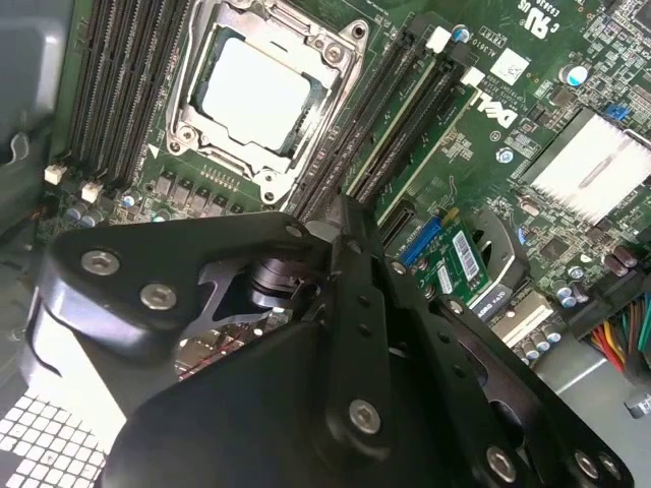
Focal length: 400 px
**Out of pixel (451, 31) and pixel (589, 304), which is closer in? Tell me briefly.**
Pixel (451, 31) is the nearer one.

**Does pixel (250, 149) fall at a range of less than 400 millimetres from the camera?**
Yes

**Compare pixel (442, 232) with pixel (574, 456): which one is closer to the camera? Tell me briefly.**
I'd say pixel (574, 456).

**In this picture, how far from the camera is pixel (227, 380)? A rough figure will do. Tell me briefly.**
I'd say 69 millimetres.

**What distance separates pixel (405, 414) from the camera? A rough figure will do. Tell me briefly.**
78 millimetres.

